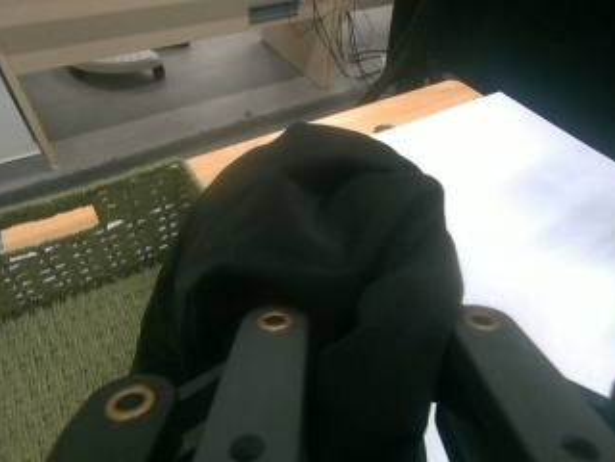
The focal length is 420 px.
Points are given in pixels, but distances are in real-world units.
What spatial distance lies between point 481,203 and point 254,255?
528 millimetres

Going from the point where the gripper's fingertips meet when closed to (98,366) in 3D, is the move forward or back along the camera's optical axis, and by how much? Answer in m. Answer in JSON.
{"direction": "forward", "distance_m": 0.250}

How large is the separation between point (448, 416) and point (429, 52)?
5.747 ft

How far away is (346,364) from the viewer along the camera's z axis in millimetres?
71

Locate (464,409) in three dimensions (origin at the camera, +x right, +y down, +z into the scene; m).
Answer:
(0.025, 0.029, 0.067)

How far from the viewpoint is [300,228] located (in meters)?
0.09

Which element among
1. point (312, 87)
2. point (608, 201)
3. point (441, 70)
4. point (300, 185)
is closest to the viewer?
point (300, 185)

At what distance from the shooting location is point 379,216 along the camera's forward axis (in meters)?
0.09

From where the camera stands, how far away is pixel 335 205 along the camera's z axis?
9.4cm

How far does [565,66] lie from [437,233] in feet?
4.66

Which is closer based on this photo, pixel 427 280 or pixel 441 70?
pixel 427 280

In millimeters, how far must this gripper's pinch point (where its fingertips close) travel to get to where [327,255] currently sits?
30

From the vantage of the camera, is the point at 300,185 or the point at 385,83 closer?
the point at 300,185

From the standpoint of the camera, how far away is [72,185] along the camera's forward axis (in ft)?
4.58

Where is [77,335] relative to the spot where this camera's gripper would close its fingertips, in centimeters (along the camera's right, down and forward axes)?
(-22.0, 8.8, 26.7)

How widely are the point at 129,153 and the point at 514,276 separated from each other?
1.42m

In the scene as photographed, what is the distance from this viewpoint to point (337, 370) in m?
0.07

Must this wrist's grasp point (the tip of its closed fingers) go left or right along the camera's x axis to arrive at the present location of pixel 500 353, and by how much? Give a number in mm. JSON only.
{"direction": "right", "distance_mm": 20}

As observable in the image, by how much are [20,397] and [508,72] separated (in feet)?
5.10

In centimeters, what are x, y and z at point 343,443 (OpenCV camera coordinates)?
(0.6, 3.5, 6.8)

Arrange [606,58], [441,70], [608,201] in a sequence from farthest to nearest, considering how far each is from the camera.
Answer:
[441,70]
[606,58]
[608,201]

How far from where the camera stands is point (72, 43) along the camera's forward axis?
1.26m

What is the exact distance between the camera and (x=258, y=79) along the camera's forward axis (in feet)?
6.36

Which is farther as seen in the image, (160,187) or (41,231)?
(41,231)

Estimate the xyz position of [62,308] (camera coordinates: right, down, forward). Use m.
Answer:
(-0.233, 0.074, 0.396)

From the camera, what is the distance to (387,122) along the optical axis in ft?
2.29
